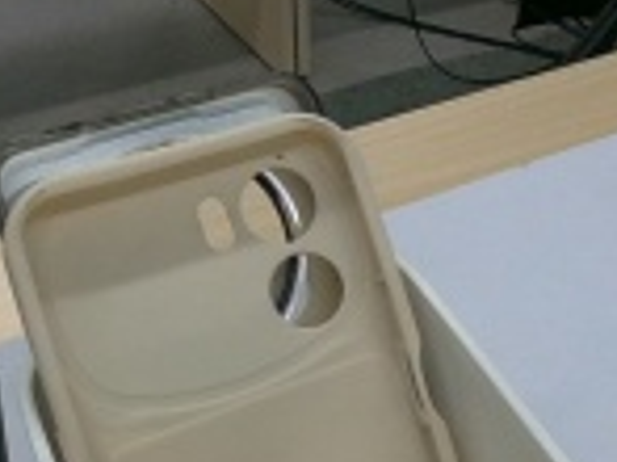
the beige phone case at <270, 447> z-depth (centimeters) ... 21
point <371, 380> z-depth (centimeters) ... 22
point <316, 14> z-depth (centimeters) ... 206
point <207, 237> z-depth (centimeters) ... 21
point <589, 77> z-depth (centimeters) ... 54
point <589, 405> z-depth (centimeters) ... 31
